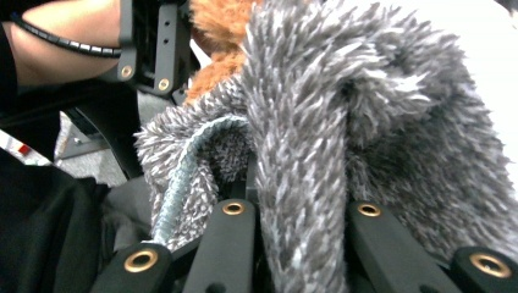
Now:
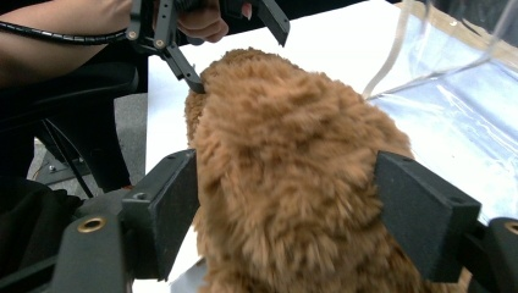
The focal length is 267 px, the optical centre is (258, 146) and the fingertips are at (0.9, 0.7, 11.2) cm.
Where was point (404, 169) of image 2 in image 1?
[442, 254]
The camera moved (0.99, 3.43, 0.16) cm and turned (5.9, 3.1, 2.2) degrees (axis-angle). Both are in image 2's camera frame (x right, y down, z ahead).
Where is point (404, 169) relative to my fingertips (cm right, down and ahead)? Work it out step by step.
In image 1: (442, 254)
Lens distortion: small
Without the rotation = (442, 254) rotated by (-5.9, -3.1, -2.2) degrees = (434, 276)
Disparity in y = 276 − 169 = 107 px
Pixels from centre = 276 − 146 = 130 px
Depth = (focal length × move down − pixels from centre × move ahead) ÷ disparity = (267 × 3.43 − 130 × 0.16) ÷ 107 = (915.81 − 20.8) ÷ 107 = 895.01 ÷ 107 = 8.4 cm
Right of the camera = (x − centre x) × depth ÷ focal length = (404 − 258) × 8.4 ÷ 267 = 4.6 cm
Down from the camera = (y − centre y) × depth ÷ focal length = (169 − 146) × 8.4 ÷ 267 = 0.7 cm
Offset = (right, down, depth) − fingertips = (4.6, 0.7, 8.4) − (0.9, 0.7, 11.2) = (3.7, 0.0, -2.8) cm
If I closed now, would that point be between the fingertips? maybe
